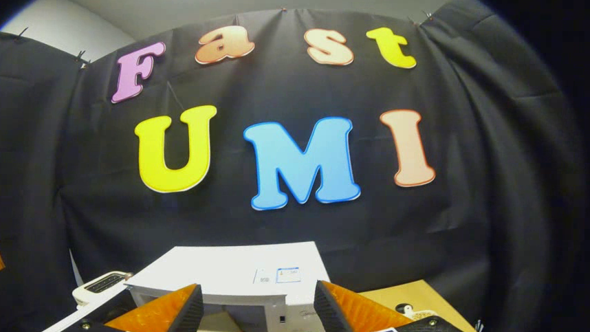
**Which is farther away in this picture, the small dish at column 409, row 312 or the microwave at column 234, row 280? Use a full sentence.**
For the small dish at column 409, row 312 versus the microwave at column 234, row 280, the deeper object is the small dish.

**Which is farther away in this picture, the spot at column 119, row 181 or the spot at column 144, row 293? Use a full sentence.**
For the spot at column 119, row 181 versus the spot at column 144, row 293, the deeper object is the spot at column 119, row 181.

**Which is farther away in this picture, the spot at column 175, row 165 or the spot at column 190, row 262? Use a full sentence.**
For the spot at column 175, row 165 versus the spot at column 190, row 262, the deeper object is the spot at column 175, row 165.

